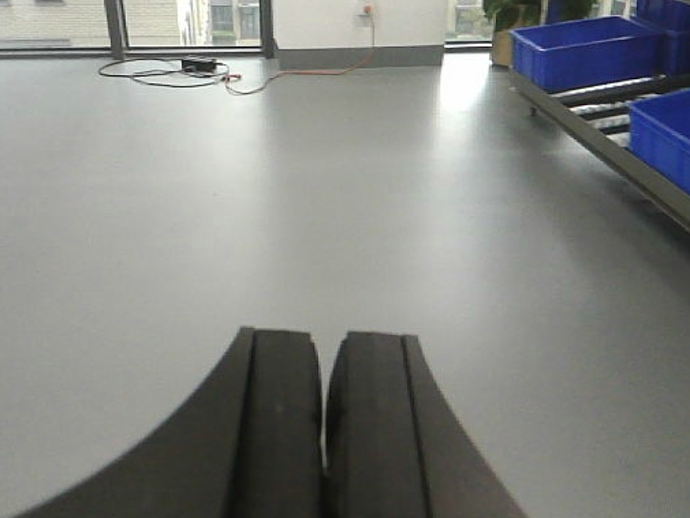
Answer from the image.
Find which of point (52,293) and point (176,216) lies farther from the camera.
=> point (176,216)
Point (506,361) — depth? Say it as you would aloud.
=> one hundred fifty-five centimetres
Pick the nearer of point (619,166) and point (489,127).
=> point (619,166)
how far between point (489,127) and point (506,361)
Say it as you would aloud.
=> one hundred fifty-five centimetres
Estimate the camera's range to point (399,313). Say it as you would aloud.
=> one hundred sixty-nine centimetres
Check: point (33,137) nearer than 500 centimetres to camera? Return a boolean.
=> true
Please determine how far apart point (33,137) and point (176,216) are. Say it as you would aloud.
=> one hundred centimetres
